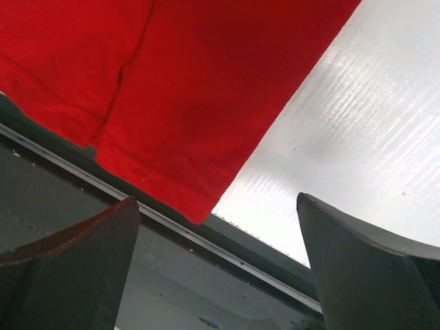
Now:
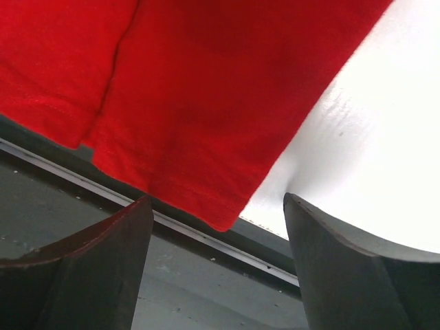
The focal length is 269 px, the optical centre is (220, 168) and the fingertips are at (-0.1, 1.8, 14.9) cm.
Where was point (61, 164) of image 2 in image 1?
[70, 161]
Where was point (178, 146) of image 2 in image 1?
[164, 150]
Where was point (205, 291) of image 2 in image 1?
[184, 279]
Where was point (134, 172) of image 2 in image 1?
[128, 170]
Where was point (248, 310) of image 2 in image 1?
[220, 299]
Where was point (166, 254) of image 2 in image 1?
[151, 243]
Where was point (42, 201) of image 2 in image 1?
[53, 191]
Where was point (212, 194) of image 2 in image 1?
[189, 192]
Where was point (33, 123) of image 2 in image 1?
[54, 126]
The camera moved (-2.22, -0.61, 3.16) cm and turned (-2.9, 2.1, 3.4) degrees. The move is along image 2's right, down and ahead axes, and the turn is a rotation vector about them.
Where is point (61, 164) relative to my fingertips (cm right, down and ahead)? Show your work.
Match in image 1: (70, 161)
Lens distortion: small
With the camera's turn undone = (70, 161) rotated by (2.9, -2.1, -3.4) degrees = (56, 156)
Shift in y = 156 − 164 = -8 px, too small to triangulate
Depth by eye ≈ 16.1 cm
Right of the camera = (x − centre x) × depth ÷ focal length = (61 − 220) × 16.1 ÷ 269 = -9.5 cm
Down from the camera = (y − centre y) × depth ÷ focal length = (164 − 168) × 16.1 ÷ 269 = -0.2 cm
Offset = (right, down, depth) − fingertips = (-9.5, -0.2, 16.1) − (-0.1, 1.8, 14.9) = (-9.4, -2.0, 1.2) cm
Between the fingers? no
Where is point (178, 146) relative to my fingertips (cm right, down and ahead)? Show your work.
Match in image 1: (164, 150)
Lens distortion: small
With the camera's turn undone = (164, 150) rotated by (2.9, -2.1, -3.4) degrees = (152, 140)
Shift in x = 152 − 178 = -26 px
Pixels from centre = 152 − 220 = -68 px
Depth = (focal length × move right − pixels from centre × move ahead) ÷ shift = (269 × (-2.22) − (-68) × 3.16) ÷ (-26) = (-597.18 − (-214.88)) ÷ (-26) = -382.3 ÷ (-26) = 14.7 cm
Right of the camera = (x − centre x) × depth ÷ focal length = (178 − 220) × 14.7 ÷ 269 = -2.3 cm
Down from the camera = (y − centre y) × depth ÷ focal length = (146 − 168) × 14.7 ÷ 269 = -1.2 cm
Offset = (right, down, depth) − fingertips = (-2.3, -1.2, 14.7) − (-0.1, 1.8, 14.9) = (-2.2, -3.0, -0.2) cm
Between the fingers? no
